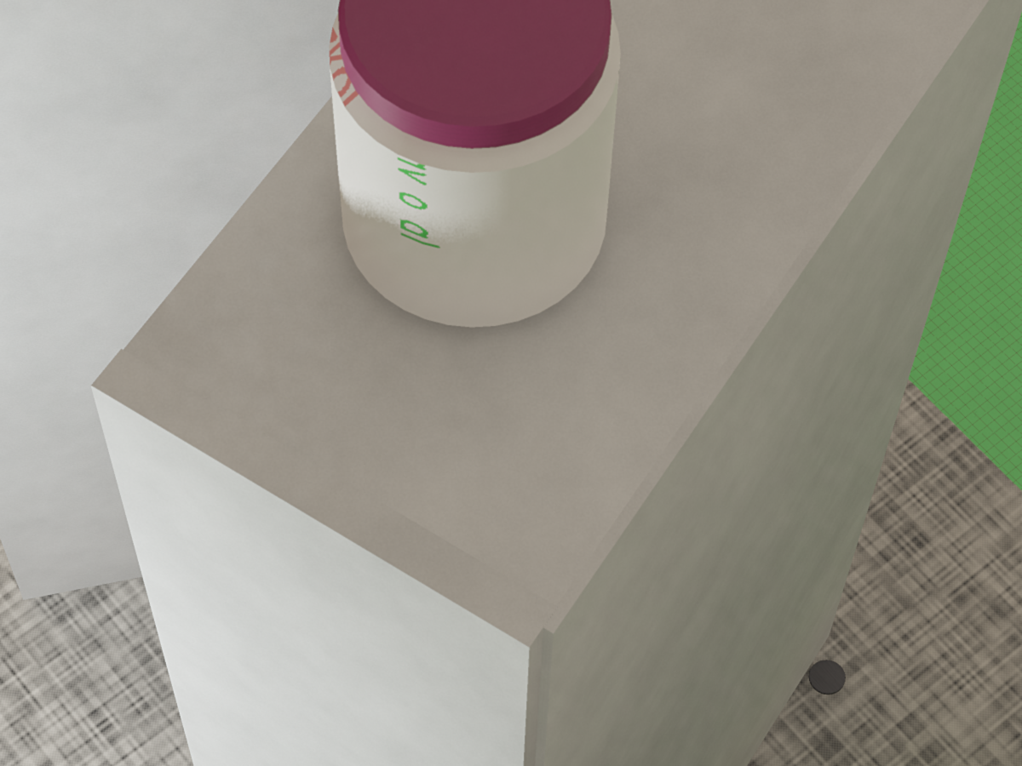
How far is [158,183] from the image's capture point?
1129mm

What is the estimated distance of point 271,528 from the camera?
2.640ft

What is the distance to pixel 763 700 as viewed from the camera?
133.3cm

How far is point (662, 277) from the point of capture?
32.25 inches

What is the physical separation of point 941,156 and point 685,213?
0.16 m

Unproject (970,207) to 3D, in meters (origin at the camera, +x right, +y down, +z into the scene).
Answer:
(0.413, -0.158, 2.324)

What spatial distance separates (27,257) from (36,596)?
1.160 ft

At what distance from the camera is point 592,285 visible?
0.82m

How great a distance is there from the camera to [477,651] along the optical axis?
78.5 centimetres

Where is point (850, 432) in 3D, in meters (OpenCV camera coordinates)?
(0.146, 0.021, 1.111)

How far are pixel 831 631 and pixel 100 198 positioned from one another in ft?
1.76

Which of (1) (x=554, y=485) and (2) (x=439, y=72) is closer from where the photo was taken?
(2) (x=439, y=72)

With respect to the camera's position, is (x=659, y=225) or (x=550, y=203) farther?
(x=659, y=225)

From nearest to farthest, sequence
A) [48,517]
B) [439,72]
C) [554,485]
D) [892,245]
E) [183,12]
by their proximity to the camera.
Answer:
[439,72], [554,485], [892,245], [183,12], [48,517]

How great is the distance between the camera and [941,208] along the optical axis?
40.07 inches

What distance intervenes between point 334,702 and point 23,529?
20.35 inches

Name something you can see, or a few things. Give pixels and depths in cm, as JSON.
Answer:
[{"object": "coin", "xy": [827, 677], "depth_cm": 144.4}]

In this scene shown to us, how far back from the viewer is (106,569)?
144.9cm
